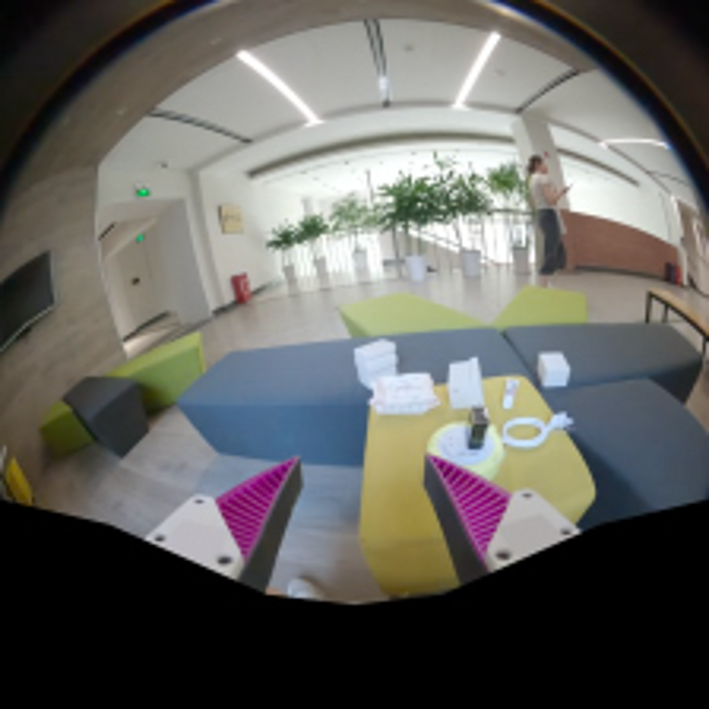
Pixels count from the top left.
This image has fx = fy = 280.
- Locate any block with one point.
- (466, 384)
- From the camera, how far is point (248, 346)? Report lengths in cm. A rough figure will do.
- 274 centimetres
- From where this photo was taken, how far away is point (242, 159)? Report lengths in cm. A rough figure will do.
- 435 centimetres
